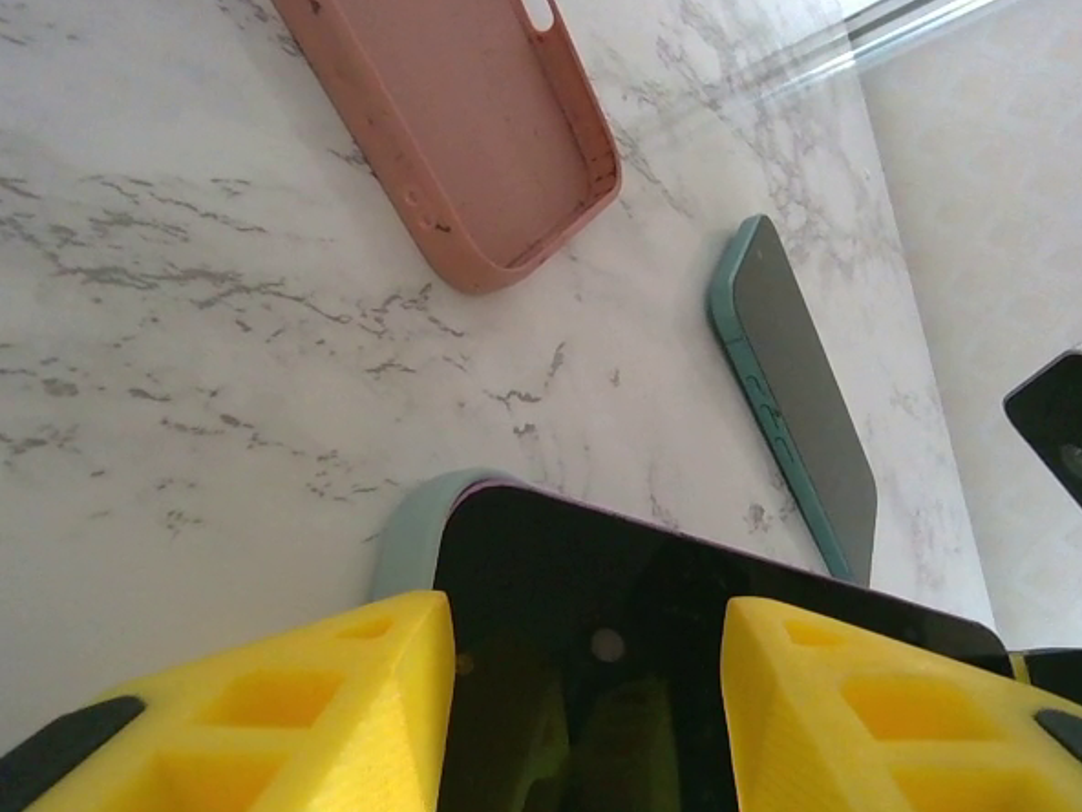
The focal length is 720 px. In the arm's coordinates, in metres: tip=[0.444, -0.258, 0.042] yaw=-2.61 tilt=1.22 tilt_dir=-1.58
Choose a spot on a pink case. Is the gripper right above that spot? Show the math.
Pink case: pixel (457, 121)
Spot straight below the gripper: (498, 640)
Error right in the image ≈ -0.009 m
Error up in the image ≈ 0.099 m
Image right, in the arm's axes = (cos(yaw), sin(yaw)) = (cos(-2.61), sin(-2.61)) = (-0.862, -0.507)
Image up, in the arm's axes = (-sin(yaw), cos(yaw)) = (0.507, -0.862)
Move = error right × image right + error up × image up = -0.009 × (-0.862, -0.507) + 0.099 × (0.507, -0.862) = (0.058, -0.081) m
Target = tip + move = (0.444, -0.258) + (0.058, -0.081) = (0.502, -0.339) m
Length of the move = √(0.058² + (-0.081)²) = 0.100 m
Lined up (within 0.02 m)? 0.100 ≥ 0.02, so no
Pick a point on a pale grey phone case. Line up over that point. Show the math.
Pale grey phone case: pixel (406, 533)
Spot straight below the gripper: (498, 640)
Error right in the image ≈ -0.011 m
Error up in the image ≈ 0.015 m
Image right, in the arm's axes = (cos(yaw), sin(yaw)) = (cos(-2.61), sin(-2.61)) = (-0.862, -0.507)
Image up, in the arm's axes = (-sin(yaw), cos(yaw)) = (0.507, -0.862)
Move = error right × image right + error up × image up = -0.011 × (-0.862, -0.507) + 0.015 × (0.507, -0.862) = (0.017, -0.007) m
Target = tip + move = (0.444, -0.258) + (0.017, -0.007) = (0.461, -0.265) m
Length of the move = √(0.017² + (-0.007)²) = 0.018 m
Lined up before the move (within 0.02 m)? 0.018 < 0.02, so yes
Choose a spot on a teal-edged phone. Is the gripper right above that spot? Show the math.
Teal-edged phone: pixel (794, 405)
Spot straight below the gripper: (498, 640)
Error right in the image ≈ 0.148 m
Error up in the image ≈ 0.094 m
Image right, in the arm's axes = (cos(yaw), sin(yaw)) = (cos(-2.61), sin(-2.61)) = (-0.862, -0.507)
Image up, in the arm's axes = (-sin(yaw), cos(yaw)) = (0.507, -0.862)
Move = error right × image right + error up × image up = 0.148 × (-0.862, -0.507) + 0.094 × (0.507, -0.862) = (-0.080, -0.156) m
Target = tip + move = (0.444, -0.258) + (-0.080, -0.156) = (0.364, -0.414) m
Length of the move = √((-0.080)² + (-0.156)²) = 0.175 m
Lined up (within 0.02 m)? 0.175 ≥ 0.02, so no
